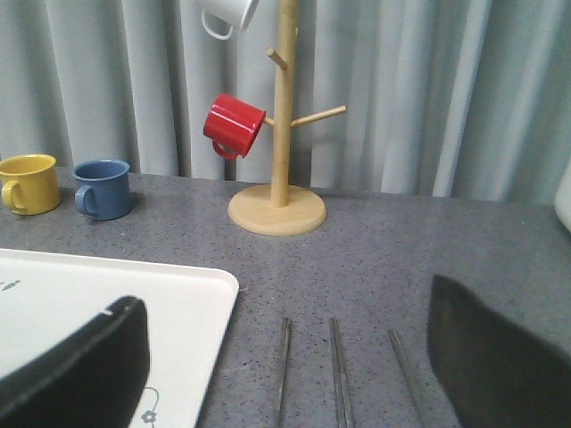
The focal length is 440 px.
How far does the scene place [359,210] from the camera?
0.685m

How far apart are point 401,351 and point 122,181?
0.433 m

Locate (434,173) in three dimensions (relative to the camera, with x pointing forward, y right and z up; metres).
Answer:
(0.746, 0.256, 0.051)

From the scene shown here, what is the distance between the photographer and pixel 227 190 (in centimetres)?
73.0

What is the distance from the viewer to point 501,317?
0.096 metres

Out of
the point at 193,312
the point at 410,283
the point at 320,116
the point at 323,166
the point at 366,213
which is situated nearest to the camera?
the point at 193,312

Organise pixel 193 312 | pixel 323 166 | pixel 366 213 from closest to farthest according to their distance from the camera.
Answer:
1. pixel 193 312
2. pixel 366 213
3. pixel 323 166

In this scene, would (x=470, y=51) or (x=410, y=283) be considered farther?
(x=470, y=51)

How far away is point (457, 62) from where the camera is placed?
0.659 metres

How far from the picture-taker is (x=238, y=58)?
2.327ft

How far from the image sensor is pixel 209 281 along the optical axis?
1.667ft

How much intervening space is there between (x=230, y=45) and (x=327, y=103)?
0.188 m

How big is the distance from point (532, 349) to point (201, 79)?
0.704m

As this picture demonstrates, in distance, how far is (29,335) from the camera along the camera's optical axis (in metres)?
0.422

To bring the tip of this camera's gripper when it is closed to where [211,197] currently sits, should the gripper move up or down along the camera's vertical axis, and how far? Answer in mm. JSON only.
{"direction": "up", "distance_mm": 42}

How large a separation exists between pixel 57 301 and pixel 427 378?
1.244 feet

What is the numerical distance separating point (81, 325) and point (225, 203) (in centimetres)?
29.2

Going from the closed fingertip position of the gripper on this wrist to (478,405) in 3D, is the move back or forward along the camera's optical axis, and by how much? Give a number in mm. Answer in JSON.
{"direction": "back", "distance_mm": 23}

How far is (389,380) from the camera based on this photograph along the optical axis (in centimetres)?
39.9

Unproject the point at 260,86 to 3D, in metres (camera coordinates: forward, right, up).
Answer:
(0.716, -0.036, 0.190)

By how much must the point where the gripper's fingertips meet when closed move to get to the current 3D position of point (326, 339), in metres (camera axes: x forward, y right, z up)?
(0.324, 0.040, -0.104)

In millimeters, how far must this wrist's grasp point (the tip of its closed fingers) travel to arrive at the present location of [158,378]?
318

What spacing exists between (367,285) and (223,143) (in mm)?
276

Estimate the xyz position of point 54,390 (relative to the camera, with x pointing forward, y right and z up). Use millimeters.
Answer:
(74, -38, -31)

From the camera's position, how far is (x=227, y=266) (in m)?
0.541

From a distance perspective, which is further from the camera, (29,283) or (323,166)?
(323,166)

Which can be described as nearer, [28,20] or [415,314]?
[415,314]
